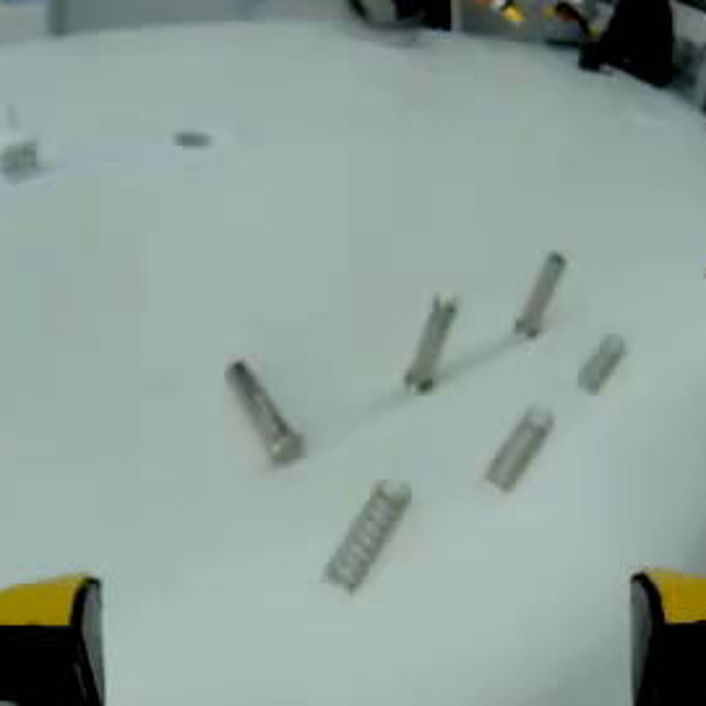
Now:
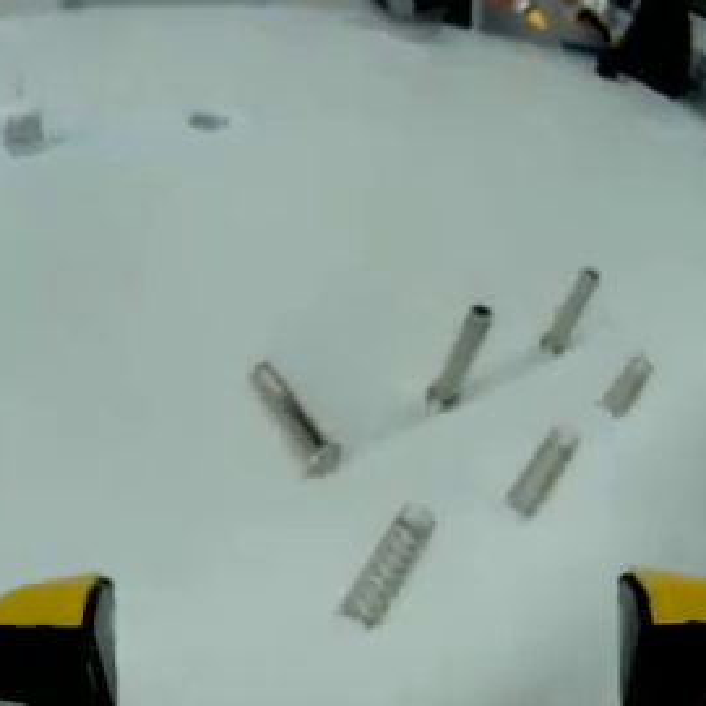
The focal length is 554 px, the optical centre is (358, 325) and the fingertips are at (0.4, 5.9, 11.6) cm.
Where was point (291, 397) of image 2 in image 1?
[263, 393]
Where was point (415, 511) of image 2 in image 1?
[393, 485]
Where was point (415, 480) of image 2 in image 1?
[392, 461]
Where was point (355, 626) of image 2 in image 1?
[337, 591]
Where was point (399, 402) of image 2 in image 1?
[374, 391]
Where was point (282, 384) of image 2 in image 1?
[254, 381]
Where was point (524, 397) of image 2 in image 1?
[499, 379]
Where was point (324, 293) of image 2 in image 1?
[299, 294]
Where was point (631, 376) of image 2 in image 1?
[605, 354]
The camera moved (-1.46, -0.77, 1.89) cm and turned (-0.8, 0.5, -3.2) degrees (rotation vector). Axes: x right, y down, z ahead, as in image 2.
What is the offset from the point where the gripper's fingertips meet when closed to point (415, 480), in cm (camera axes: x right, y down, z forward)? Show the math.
Match in image 1: (392, 461)
Lens distortion: small
With the camera's turn undone = (392, 461) rotated by (0.8, -0.5, 3.2) degrees = (380, 454)
Shift in x = 380 - 415 = -35 px
Pixels from centre = 380 - 358 = 22 px
Depth = (focal length * move right - pixels from centre * move ahead) / shift = (554 * (-1.46) - 22 * 1.89) / (-35) = (-808.84 - 41.58) / (-35) = -850.42 / (-35) = 24.3 cm
Right of the camera ~ 2.6 cm
Down from the camera ~ 7.0 cm
Offset = (right, down, depth) - fingertips = (2.6, 7.0, 24.3) - (0.4, 5.9, 11.6) = (2.2, 1.1, 12.7) cm
Between the fingers? no
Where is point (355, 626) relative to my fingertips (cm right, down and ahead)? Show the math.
Match in image 1: (337, 591)
Lens distortion: too large to triangulate
Depth ~ 18.1 cm
Right of the camera ~ -0.1 cm
Down from the camera ~ 11.0 cm
Offset = (right, down, depth) - fingertips = (-0.1, 11.0, 18.1) - (0.4, 5.9, 11.6) = (-0.5, 5.1, 6.5) cm
Between the fingers? no
